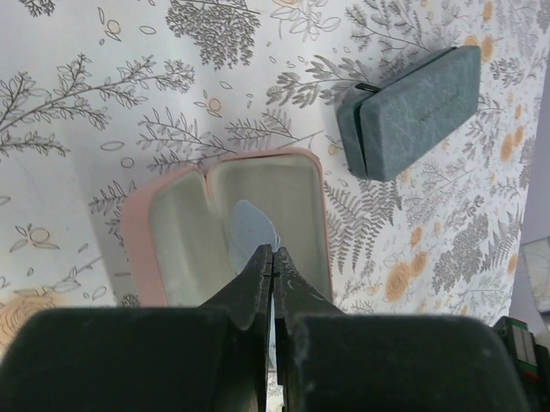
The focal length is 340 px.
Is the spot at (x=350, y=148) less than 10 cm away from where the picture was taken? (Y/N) N
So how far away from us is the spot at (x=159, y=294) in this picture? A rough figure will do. 17 cm
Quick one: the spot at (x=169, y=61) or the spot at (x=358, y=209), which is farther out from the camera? the spot at (x=358, y=209)
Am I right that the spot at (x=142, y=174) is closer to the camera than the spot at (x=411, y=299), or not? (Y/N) Y
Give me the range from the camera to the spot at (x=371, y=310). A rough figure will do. 35 cm
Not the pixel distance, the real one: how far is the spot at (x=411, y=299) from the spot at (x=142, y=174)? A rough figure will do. 34 cm
